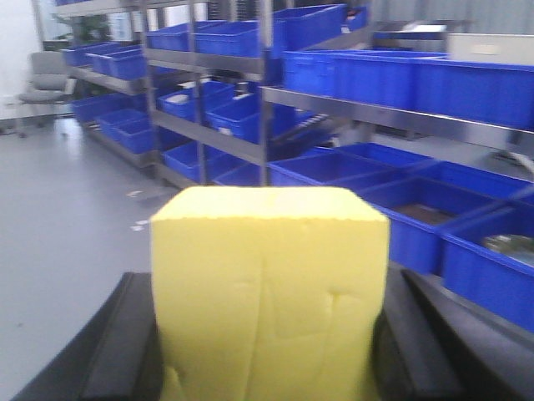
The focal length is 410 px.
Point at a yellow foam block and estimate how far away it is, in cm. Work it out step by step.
Location: (269, 292)
Edges: (153, 293), (383, 293)
Size in the image = 383 − 153 = 230 px
Actual size ≈ 5.0 cm
Distance from the camera = focal length × actual size ÷ size in the image = 410 × 5.0 ÷ 230 = 8.9 cm
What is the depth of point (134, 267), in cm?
213.4
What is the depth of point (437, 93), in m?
1.195
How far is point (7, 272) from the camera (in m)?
2.076
